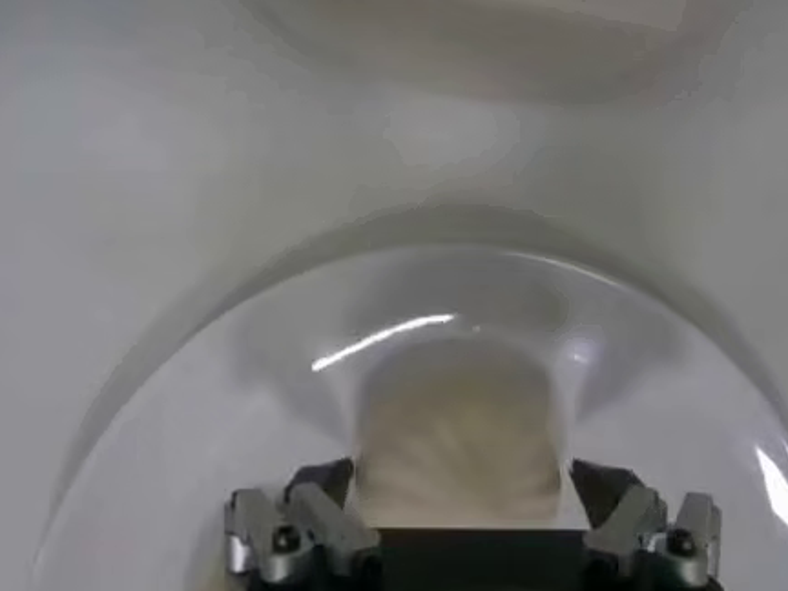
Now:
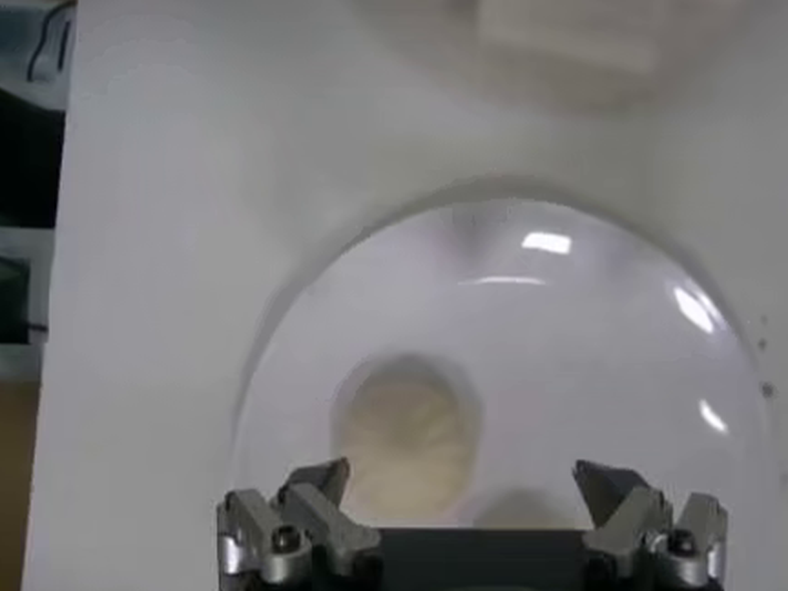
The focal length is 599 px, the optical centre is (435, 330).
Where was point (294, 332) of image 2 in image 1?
[113, 474]
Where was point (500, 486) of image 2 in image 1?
out of view
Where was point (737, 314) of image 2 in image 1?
[773, 390]
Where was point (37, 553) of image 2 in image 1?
out of view
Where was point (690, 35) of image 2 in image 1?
out of view
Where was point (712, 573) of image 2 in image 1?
on the gripper
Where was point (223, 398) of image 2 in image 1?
[20, 567]
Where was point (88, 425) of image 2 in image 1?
out of view
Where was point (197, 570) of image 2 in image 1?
out of view
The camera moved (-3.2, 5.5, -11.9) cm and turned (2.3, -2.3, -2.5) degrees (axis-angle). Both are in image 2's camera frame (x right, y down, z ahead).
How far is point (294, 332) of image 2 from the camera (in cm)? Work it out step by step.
Match in image 1: (113, 474)
Lens distortion: small
Corrected for the turn = (113, 474) rotated by (-2.3, 2.3, 2.5) degrees = (134, 483)
Shift in x = 134 - 294 = -160 px
Pixels from centre = 134 - 435 = -301 px
Depth = (focal length * move right - pixels from centre * move ahead) / shift = (599 * (-3.2) - (-301) * (-11.9)) / (-160) = (-1916.8 - 3581.9) / (-160) = -5498.7 / (-160) = 34.4 cm
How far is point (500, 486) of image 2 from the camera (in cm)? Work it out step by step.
Match in image 1: out of view, so can't triangulate
Depth ≈ 35.6 cm
